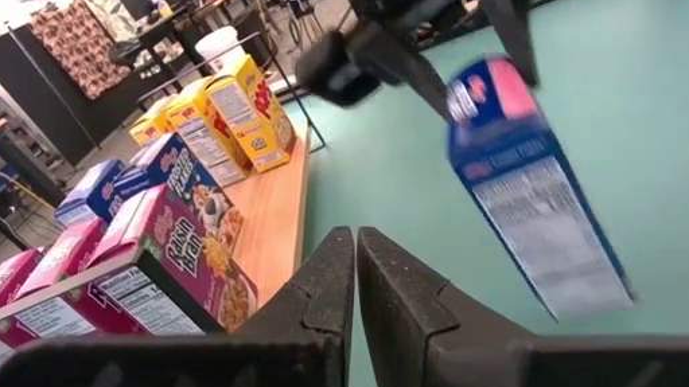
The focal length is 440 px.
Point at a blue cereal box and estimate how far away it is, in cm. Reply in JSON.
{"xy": [506, 156], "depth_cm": 17.9}
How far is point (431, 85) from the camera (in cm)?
23.9
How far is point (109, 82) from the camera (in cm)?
532.1
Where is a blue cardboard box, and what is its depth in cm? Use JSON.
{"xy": [166, 164], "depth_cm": 39.1}
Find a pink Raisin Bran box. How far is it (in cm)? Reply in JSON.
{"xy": [166, 230], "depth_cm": 28.2}
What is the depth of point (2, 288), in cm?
30.7
